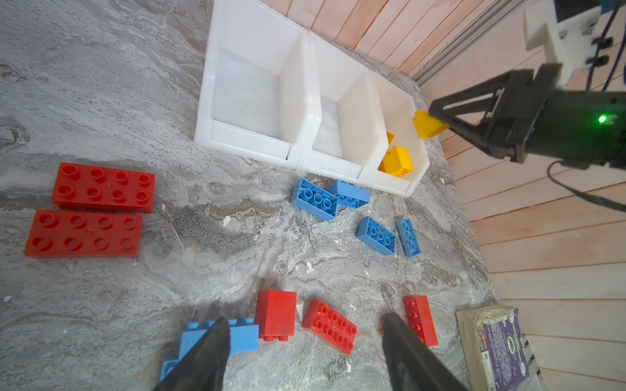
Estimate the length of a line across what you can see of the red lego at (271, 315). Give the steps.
Real span ~ 4.1 cm
Opposite edges: (255, 314), (295, 317)
Span in the image = sqrt((295 - 255)**2 + (317 - 314)**2) = 40 px
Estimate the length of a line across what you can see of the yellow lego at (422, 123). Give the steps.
Real span ~ 4.1 cm
Opposite edges: (413, 117), (437, 134)
Span in the image = sqrt((437 - 413)**2 + (134 - 117)**2) = 29 px
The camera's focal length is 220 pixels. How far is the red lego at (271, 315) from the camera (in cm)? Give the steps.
Depth = focal length * real span / span in the image = 220 * 4.1 / 40 = 22.5 cm
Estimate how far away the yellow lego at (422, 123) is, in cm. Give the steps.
Depth = focal length * real span / span in the image = 220 * 4.1 / 29 = 31.1 cm
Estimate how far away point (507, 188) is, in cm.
57.1
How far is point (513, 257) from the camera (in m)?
0.566
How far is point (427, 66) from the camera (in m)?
0.687
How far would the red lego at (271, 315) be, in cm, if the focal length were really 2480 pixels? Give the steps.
Depth = focal length * real span / span in the image = 2480 * 4.1 / 40 = 254.2 cm
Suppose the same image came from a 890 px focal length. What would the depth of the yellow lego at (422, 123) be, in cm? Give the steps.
Depth = focal length * real span / span in the image = 890 * 4.1 / 29 = 125.8 cm
